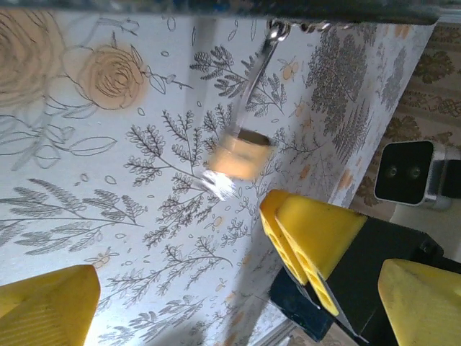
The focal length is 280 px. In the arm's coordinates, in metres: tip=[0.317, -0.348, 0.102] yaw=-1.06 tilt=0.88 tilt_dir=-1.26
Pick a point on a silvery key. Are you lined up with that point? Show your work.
Silvery key: pixel (220, 184)
Where the gripper would land, going straight down: (108, 182)
Offset right in the image ≈ 0.076 m
Offset up in the image ≈ -0.044 m
Image right, in the arm's axes = (cos(yaw), sin(yaw)) = (cos(-1.06), sin(-1.06)) = (0.489, -0.872)
Image up, in the arm's axes = (-sin(yaw), cos(yaw)) = (0.872, 0.489)
Move = offset right × image right + offset up × image up = 0.076 × (0.489, -0.872) + (-0.044) × (0.872, 0.489) = (-0.001, -0.088) m
Target = tip + move = (0.317, -0.348) + (-0.001, -0.088) = (0.316, -0.436) m
Length of the move = √((-0.001)² + (-0.088)²) = 0.088 m
Lined up (within 0.02 m)? 0.088 ≥ 0.02, so no
